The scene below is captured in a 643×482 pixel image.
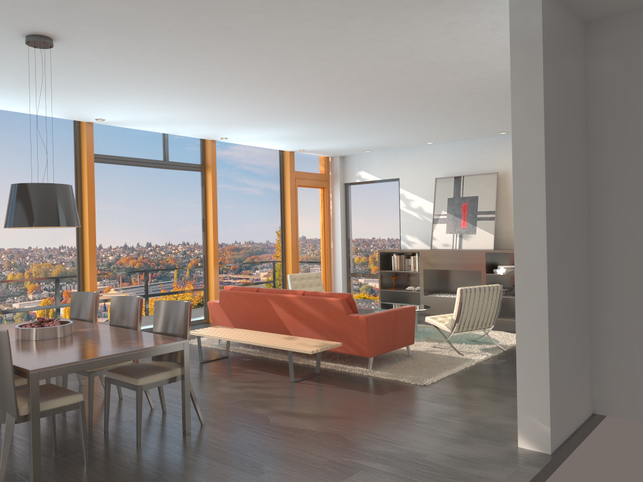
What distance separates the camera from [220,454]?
3.83 meters

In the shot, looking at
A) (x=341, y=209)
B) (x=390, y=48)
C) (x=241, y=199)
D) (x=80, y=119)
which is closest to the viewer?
(x=390, y=48)

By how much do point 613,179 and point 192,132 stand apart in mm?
6338

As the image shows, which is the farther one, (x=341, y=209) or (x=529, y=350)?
(x=341, y=209)

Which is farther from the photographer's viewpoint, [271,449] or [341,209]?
[341,209]

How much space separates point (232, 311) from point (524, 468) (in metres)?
4.38

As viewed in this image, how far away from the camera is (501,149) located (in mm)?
9745

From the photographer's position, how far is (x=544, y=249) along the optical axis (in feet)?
12.1

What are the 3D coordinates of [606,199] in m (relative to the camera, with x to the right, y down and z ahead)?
(2.25, -0.29, 4.41)

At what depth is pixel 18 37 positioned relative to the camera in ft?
14.8

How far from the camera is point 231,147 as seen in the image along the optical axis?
10.1 meters

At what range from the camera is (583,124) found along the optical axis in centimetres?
439

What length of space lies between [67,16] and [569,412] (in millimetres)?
4680

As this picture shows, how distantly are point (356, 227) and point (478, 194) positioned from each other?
9.65 feet

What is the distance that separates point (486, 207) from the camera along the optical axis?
969cm

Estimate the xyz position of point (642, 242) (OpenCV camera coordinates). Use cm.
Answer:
(245, 5, 425)

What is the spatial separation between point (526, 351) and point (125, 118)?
241 inches

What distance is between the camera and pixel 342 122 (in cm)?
829

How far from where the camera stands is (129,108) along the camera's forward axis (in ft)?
23.3

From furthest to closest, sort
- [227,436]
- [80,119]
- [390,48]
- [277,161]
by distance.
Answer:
[277,161] > [80,119] > [390,48] > [227,436]

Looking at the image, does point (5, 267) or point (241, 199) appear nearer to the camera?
point (5, 267)

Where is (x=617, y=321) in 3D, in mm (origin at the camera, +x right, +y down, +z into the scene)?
(2323, 666, 4368)

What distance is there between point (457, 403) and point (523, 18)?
10.2 feet
